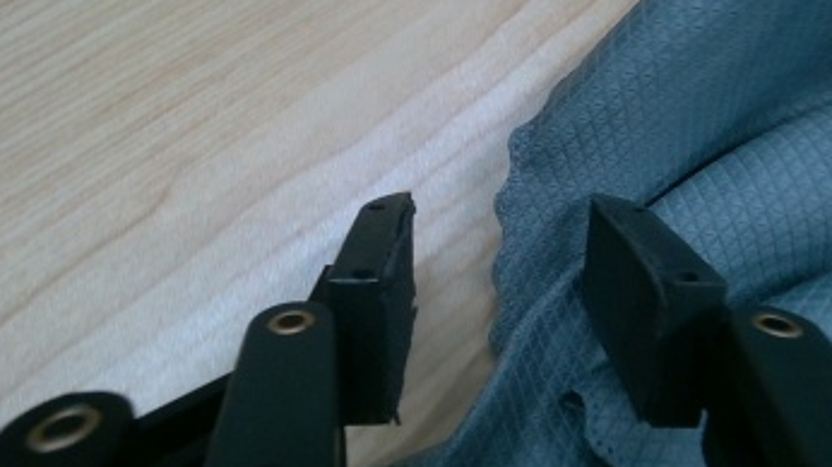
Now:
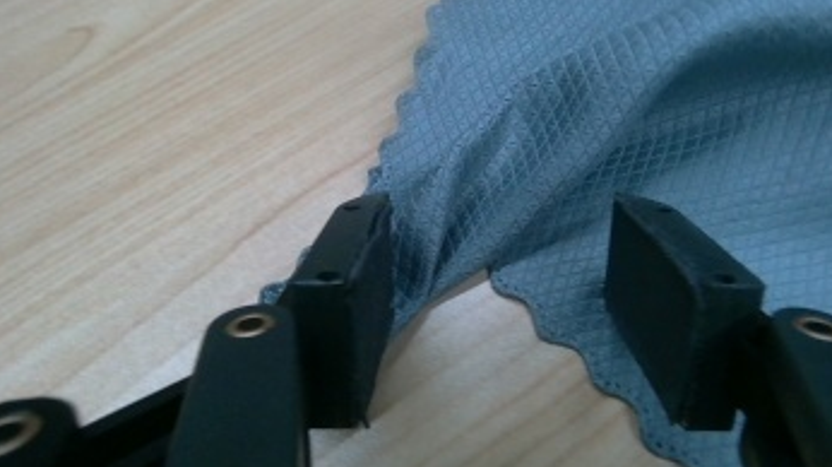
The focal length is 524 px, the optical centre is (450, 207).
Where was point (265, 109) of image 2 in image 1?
[21, 166]
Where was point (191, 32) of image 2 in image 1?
out of view
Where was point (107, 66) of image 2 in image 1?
out of view
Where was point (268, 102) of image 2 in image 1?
[24, 157]
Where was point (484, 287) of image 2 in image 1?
hidden
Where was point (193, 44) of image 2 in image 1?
out of view
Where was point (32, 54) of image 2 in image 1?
out of view
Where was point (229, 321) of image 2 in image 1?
on the gripper
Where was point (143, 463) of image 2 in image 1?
on the gripper
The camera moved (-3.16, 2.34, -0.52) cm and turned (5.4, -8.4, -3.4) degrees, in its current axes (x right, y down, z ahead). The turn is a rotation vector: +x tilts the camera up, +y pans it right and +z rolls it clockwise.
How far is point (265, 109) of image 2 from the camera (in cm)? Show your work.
Match in image 1: (21, 166)
Lens distortion: small
Corrected for the turn = (21, 166) rotated by (-5.4, 8.4, 3.4) degrees = (139, 196)
Parallax in x = 139 − 265 = -126 px
Pixels from centre = 139 − 450 = -311 px
Depth = (focal length × move right − pixels from centre × move ahead) ÷ parallax = (524 × (-3.16) − (-311) × (-0.52)) ÷ (-126) = (-1655.84 − 161.72) ÷ (-126) = -1817.56 ÷ (-126) = 14.4 cm
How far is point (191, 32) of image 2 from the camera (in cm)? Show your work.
Match in image 1: out of view, so can't triangulate
Depth ≈ 15.7 cm
